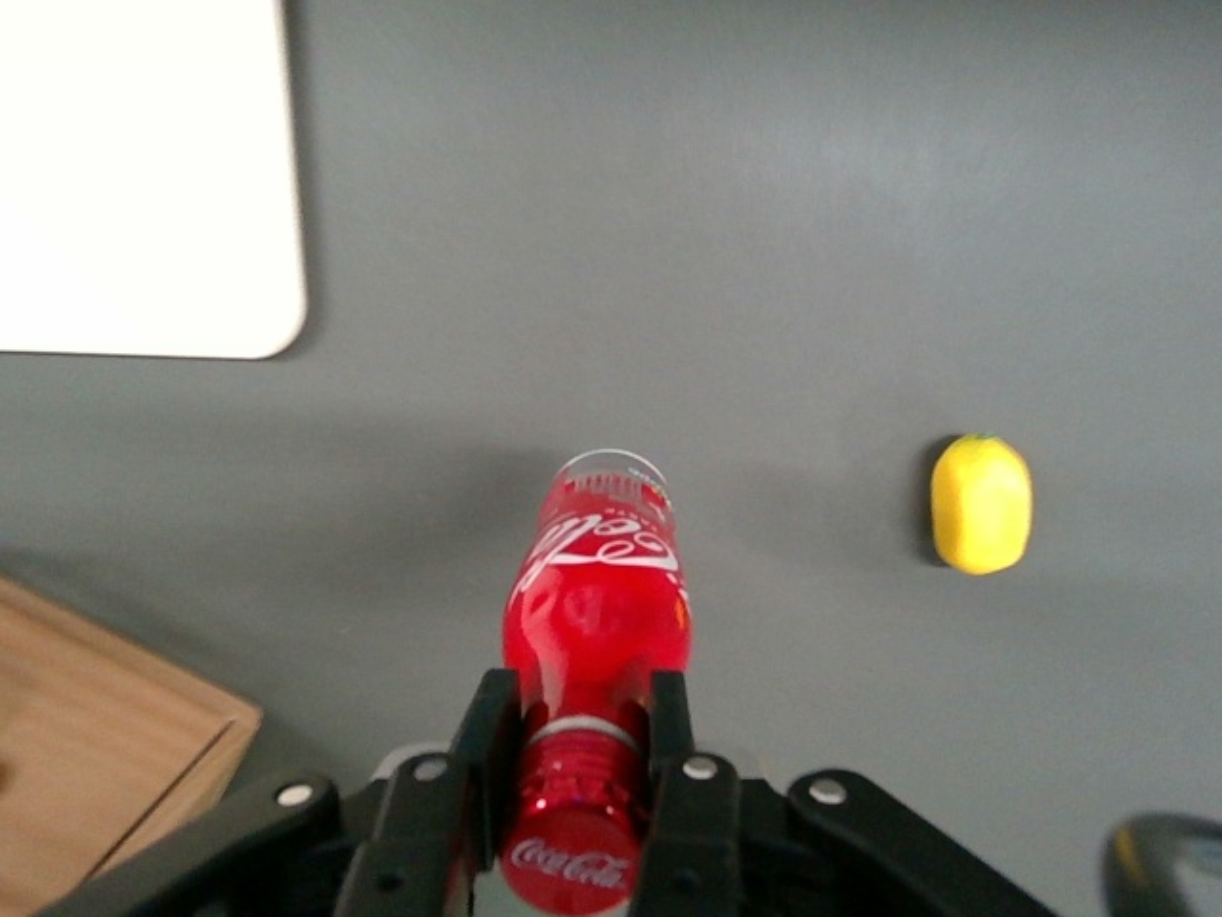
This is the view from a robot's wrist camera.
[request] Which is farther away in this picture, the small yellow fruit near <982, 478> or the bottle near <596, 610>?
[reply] Of the small yellow fruit near <982, 478> and the bottle near <596, 610>, the camera is farther from the small yellow fruit.
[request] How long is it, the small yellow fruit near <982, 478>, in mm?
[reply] Taking its longest dimension, the small yellow fruit near <982, 478> measures about 81 mm.
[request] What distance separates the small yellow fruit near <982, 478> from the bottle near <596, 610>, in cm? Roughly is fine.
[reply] The real-world distance between the small yellow fruit near <982, 478> and the bottle near <596, 610> is approximately 33 cm.
